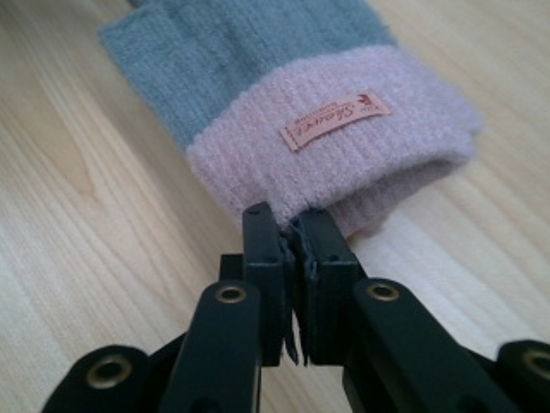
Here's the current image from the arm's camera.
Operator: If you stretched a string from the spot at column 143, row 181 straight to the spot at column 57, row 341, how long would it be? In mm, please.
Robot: 65 mm
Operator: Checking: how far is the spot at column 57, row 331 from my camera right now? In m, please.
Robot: 0.124 m
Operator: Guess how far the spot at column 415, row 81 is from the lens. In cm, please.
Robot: 12.8 cm
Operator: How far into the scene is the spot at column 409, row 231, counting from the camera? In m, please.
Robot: 0.153 m
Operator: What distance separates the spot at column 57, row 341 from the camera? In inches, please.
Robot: 4.8 in
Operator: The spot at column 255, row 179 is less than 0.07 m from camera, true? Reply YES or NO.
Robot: NO
